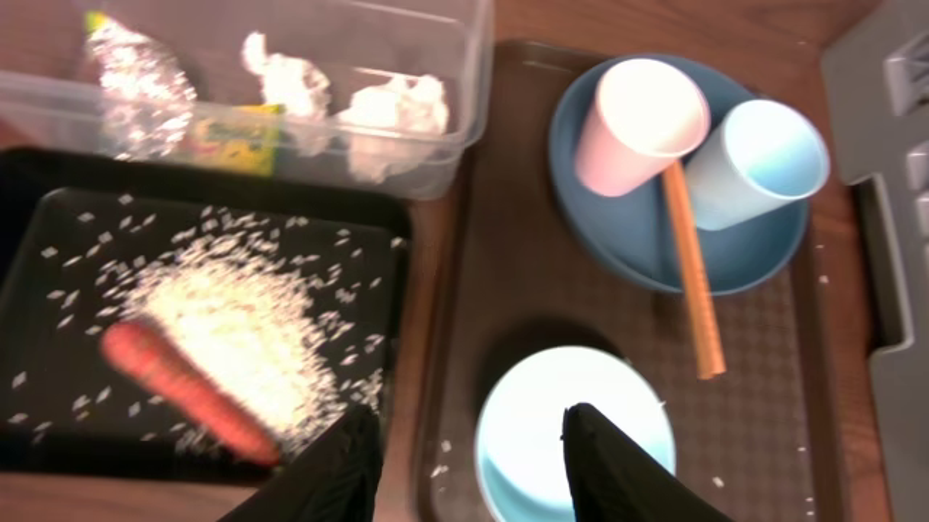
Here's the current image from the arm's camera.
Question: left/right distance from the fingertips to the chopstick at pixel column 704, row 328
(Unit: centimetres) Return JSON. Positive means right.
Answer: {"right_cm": 14.7}

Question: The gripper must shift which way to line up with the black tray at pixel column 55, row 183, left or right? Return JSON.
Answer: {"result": "left"}

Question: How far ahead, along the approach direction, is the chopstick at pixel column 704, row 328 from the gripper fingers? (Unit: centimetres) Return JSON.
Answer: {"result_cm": 17.3}

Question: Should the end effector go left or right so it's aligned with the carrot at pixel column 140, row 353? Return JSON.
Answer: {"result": "left"}

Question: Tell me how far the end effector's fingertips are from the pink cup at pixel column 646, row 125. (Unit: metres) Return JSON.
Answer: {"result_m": 0.305}

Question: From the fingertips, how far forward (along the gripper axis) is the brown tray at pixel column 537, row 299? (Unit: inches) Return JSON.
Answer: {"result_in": 9.1}

